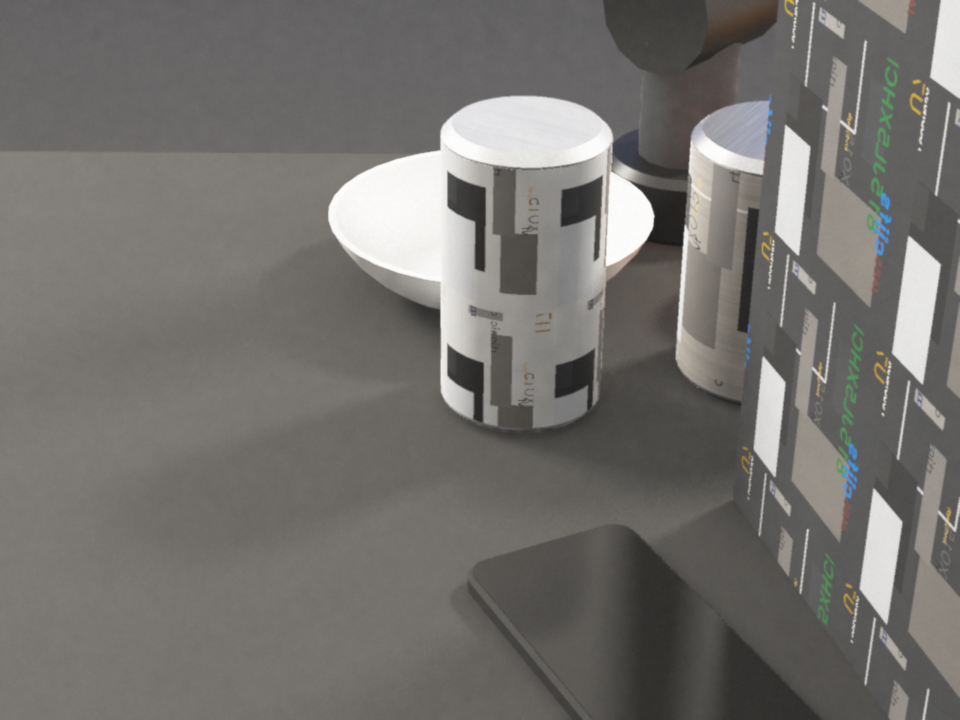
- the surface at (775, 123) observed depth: 0.612 m
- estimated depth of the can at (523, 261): 0.692 m
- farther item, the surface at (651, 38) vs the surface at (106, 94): the surface at (106, 94)
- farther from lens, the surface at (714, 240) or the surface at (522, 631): the surface at (714, 240)
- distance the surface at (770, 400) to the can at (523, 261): 0.111 m
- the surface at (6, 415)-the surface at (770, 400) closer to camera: the surface at (770, 400)
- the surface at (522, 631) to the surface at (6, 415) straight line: 0.256 m
